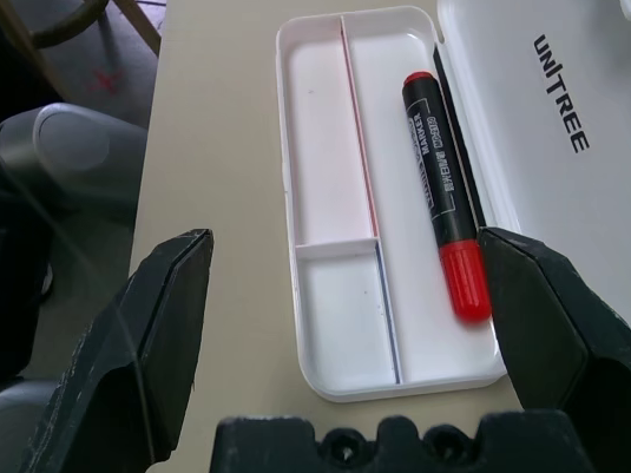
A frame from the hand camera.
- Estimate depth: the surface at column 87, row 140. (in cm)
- Approximately 39.9cm
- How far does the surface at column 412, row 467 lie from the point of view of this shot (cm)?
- Approximately 5.7cm
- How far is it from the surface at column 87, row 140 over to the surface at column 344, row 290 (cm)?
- Approximately 30.7cm
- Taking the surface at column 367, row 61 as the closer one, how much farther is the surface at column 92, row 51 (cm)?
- Approximately 107.6cm
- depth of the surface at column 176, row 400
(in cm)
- Approximately 9.4cm
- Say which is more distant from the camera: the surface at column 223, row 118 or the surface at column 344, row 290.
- The surface at column 223, row 118
